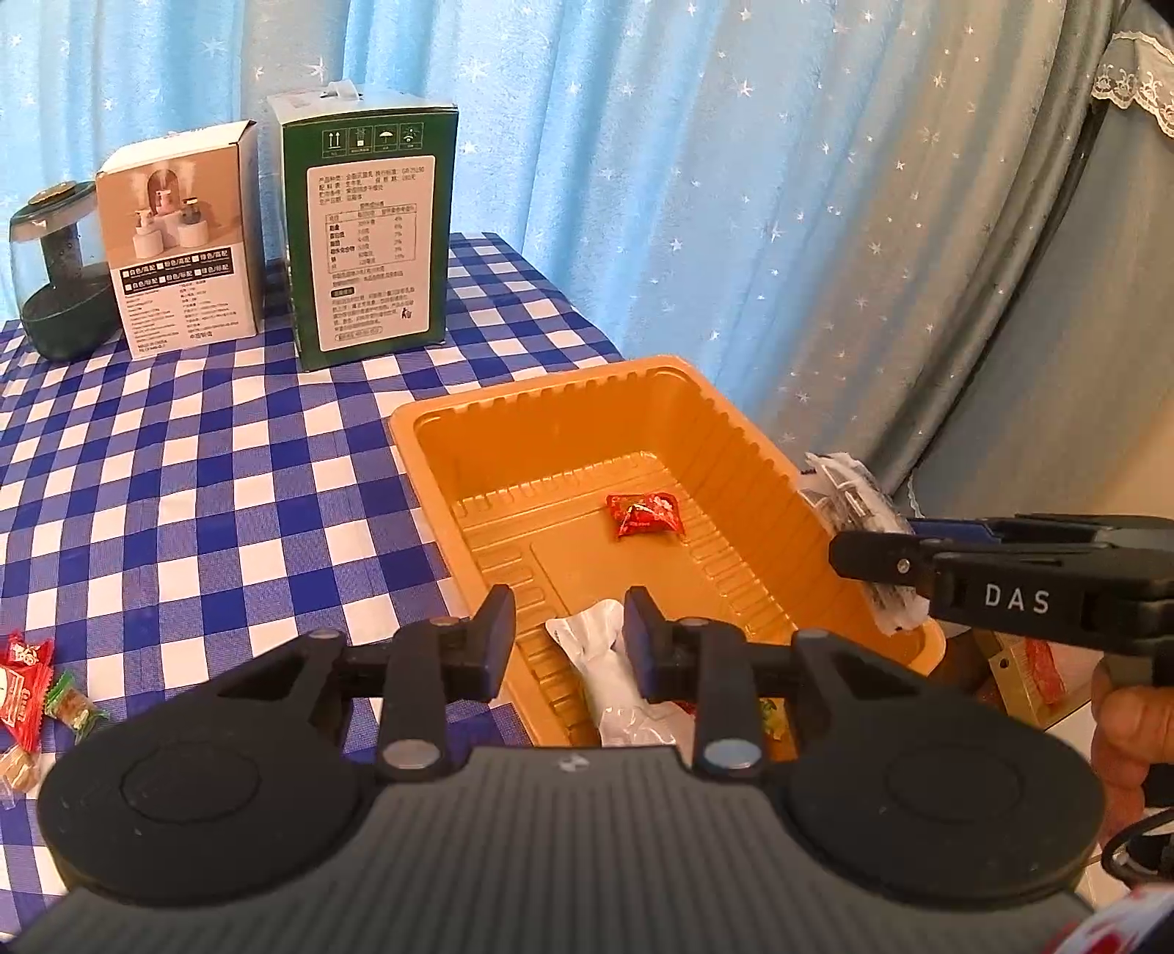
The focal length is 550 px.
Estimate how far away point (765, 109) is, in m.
0.612
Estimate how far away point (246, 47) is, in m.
0.385
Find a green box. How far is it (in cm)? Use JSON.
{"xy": [367, 228], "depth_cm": 35.2}
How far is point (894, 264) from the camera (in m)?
0.868
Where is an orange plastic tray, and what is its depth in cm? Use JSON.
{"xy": [470, 412], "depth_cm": 31.4}
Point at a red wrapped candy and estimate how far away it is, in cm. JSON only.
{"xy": [646, 514], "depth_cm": 33.9}
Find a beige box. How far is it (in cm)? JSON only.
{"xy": [184, 243], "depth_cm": 34.3}
